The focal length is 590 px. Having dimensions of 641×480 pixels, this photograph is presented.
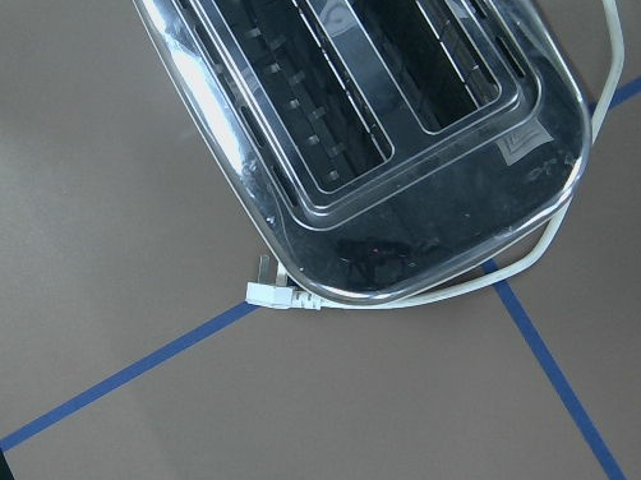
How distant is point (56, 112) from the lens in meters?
0.470

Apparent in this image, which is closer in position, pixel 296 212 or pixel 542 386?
pixel 296 212

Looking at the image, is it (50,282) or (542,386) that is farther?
(50,282)

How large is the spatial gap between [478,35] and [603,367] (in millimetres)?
267

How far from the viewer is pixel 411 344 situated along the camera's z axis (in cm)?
43.1

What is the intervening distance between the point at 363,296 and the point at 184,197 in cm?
23.9

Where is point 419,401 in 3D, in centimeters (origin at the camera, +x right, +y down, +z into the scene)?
(7.1, 11.6, 42.6)

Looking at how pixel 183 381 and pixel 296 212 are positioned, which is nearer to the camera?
pixel 296 212

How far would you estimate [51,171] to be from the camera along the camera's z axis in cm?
46.6

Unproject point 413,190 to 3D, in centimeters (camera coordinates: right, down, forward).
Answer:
(4.0, -2.1, 25.8)

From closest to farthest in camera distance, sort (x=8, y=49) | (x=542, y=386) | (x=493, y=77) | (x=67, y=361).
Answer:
1. (x=493, y=77)
2. (x=542, y=386)
3. (x=67, y=361)
4. (x=8, y=49)

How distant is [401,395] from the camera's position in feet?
1.404

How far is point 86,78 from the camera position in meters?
0.471

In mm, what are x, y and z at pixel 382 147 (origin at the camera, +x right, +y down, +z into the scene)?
(29, -44, 284)

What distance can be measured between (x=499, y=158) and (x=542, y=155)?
1.7 centimetres

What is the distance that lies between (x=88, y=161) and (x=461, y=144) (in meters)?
0.320

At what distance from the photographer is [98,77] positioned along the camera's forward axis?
1.543ft

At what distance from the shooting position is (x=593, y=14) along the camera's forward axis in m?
0.445

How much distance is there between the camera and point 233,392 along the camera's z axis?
0.437 meters

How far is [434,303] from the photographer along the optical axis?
433 mm

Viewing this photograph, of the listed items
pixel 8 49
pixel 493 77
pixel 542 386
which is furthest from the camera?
pixel 8 49

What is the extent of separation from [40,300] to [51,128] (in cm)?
13.9

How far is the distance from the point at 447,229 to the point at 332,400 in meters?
0.218
